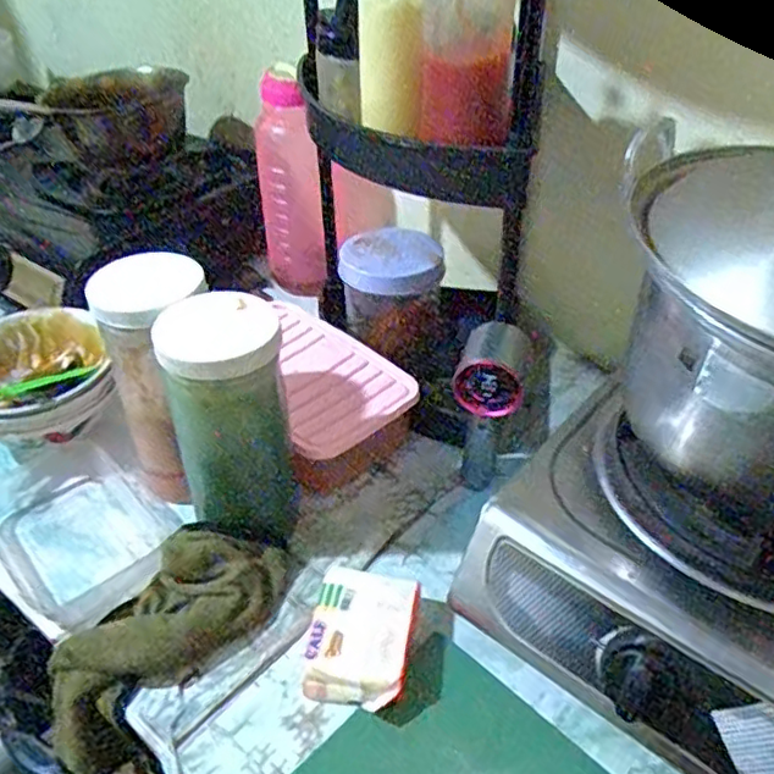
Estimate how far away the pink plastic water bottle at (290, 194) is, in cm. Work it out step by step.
Opposite edges: (276, 63), (301, 295)
Real size ≈ 28.9 cm
Size in the image = √((301 - 276)² + (295 - 63)²) = 233 px
Focal length ≈ 710 px
Distance from the camera = focal length × real size / size in the image = 710 × 28.9 / 233 = 88.1 cm
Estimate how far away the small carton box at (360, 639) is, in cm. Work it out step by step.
Opposite edges: (372, 573), (346, 705)
Real size ≈ 9.9 cm
Size in the image = √((372 - 346)² + (705 - 573)²) = 135 px
Distance from the camera = focal length × real size / size in the image = 710 × 9.9 / 135 = 52.1 cm
